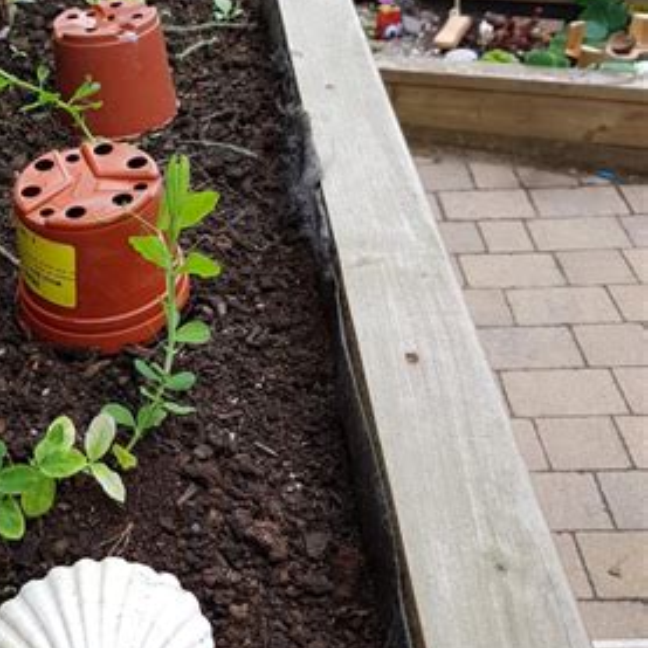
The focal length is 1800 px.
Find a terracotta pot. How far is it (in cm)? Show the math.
Position in the image: (90, 246)
Opposite edges: (85, 143), (94, 349)
Span in the image = sqrt((94 - 85)^2 + (349 - 143)^2) = 206 px
Real span ≈ 13.7 cm
Depth = focal length * real span / span in the image = 1800 * 13.7 / 206 = 119.7 cm
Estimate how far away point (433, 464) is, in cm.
102.4
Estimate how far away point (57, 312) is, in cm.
121.8
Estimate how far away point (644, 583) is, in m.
1.635
